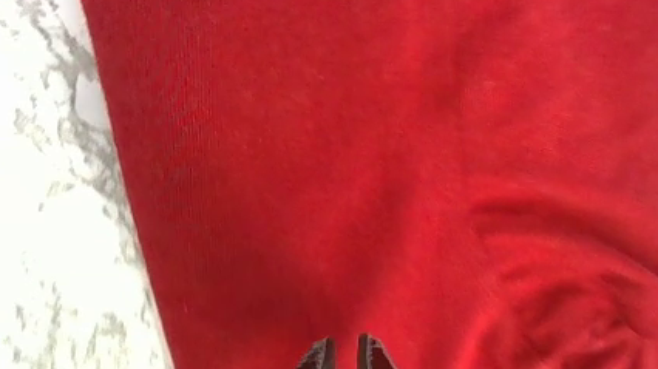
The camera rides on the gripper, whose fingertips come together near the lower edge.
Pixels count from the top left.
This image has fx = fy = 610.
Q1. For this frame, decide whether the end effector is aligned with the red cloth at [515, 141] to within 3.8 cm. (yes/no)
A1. no

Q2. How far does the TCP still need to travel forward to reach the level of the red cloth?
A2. ~6.1 cm

